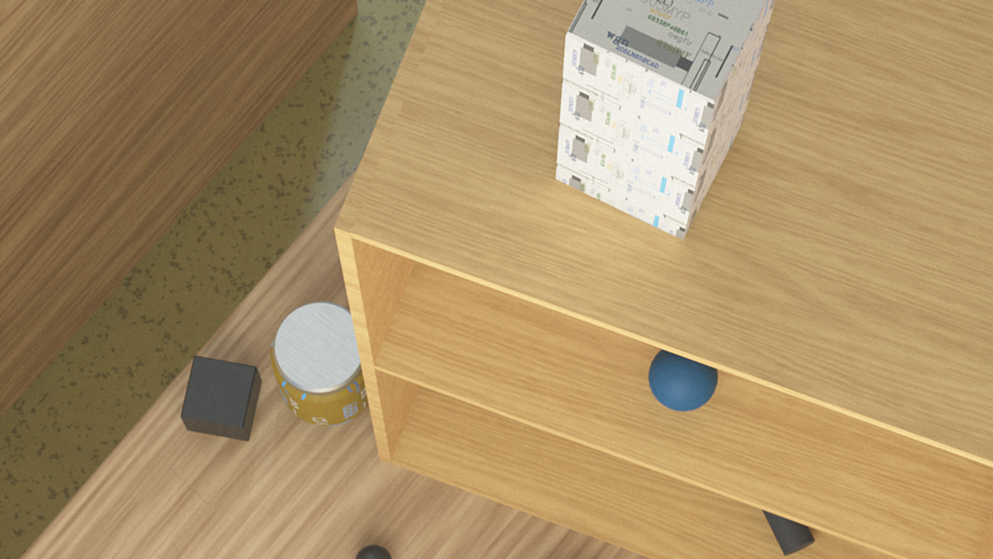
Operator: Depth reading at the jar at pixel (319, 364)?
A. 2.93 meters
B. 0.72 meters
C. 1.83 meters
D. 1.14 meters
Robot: C.
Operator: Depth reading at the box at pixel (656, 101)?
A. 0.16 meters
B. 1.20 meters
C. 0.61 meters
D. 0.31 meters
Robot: B.
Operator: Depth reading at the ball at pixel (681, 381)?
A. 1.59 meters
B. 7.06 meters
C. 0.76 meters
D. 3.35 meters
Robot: A.
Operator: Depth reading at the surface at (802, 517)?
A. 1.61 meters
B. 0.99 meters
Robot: A.
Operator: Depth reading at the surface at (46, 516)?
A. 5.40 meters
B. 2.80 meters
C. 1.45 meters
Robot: B.
